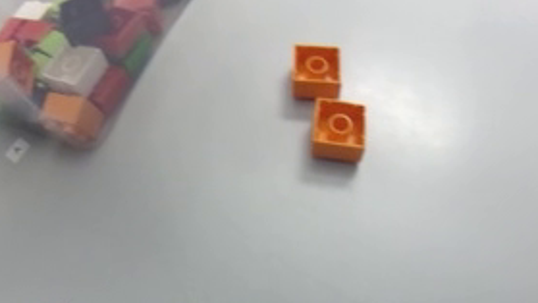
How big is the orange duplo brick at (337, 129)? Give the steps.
Actual span: about 3.3 cm
Edges: (314, 127), (366, 133)
Apparent span = sqrt((366 - 314)^2 + (133 - 127)^2) = 52 px
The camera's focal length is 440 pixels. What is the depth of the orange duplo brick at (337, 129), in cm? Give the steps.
Depth = focal length * actual span / apparent span = 440 * 3.3 / 52 = 27.9 cm
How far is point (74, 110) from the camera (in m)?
0.255
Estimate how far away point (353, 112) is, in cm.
25.9
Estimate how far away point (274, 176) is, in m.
0.270
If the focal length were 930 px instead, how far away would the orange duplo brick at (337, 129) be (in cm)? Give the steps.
Depth = focal length * actual span / apparent span = 930 * 3.3 / 52 = 59.0 cm
